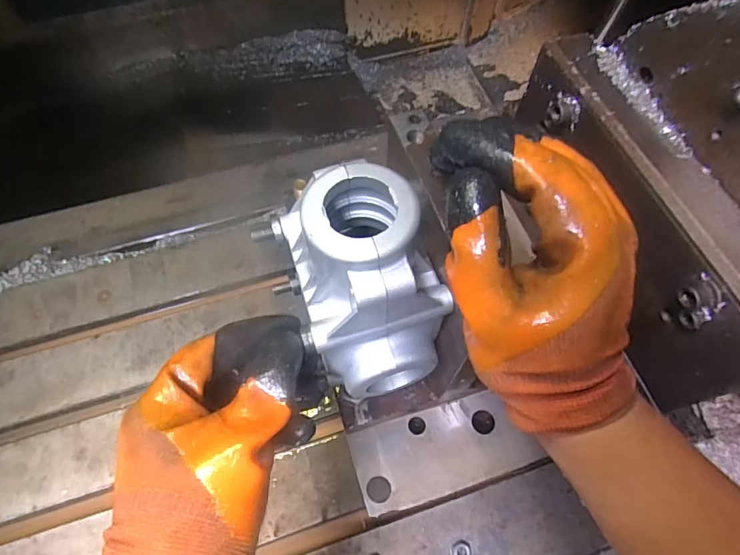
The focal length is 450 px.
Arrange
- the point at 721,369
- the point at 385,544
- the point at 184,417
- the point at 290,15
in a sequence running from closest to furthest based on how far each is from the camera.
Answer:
the point at 184,417 < the point at 721,369 < the point at 385,544 < the point at 290,15

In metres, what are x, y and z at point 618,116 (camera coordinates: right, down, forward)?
(0.193, -0.125, 0.353)

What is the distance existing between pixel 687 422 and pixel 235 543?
476 millimetres

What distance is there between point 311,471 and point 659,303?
0.366m

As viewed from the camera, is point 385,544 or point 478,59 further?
point 478,59

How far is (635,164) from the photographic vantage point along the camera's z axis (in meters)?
0.333

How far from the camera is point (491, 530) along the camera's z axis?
1.506ft

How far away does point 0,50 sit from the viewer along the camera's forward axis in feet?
3.950

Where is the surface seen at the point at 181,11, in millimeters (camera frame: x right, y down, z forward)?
(-508, -718, 1225)

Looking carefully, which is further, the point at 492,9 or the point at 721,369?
the point at 492,9

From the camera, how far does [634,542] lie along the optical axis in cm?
20.8

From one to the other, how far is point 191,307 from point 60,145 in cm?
113.8

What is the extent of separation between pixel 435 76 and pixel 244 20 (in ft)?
2.122

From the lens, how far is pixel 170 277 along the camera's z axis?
1.941 feet

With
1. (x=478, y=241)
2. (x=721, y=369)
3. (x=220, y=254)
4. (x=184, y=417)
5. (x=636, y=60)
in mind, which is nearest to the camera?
(x=478, y=241)

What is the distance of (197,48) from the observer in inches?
52.15

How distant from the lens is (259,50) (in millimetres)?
1353

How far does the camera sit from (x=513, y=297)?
0.633 feet

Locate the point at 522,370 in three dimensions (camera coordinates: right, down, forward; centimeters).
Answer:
(6.7, 4.1, 20.1)

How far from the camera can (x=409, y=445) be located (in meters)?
0.380

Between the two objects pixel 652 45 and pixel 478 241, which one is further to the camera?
pixel 652 45

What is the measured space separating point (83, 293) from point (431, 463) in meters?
0.486

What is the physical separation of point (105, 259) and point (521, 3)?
5.222 ft
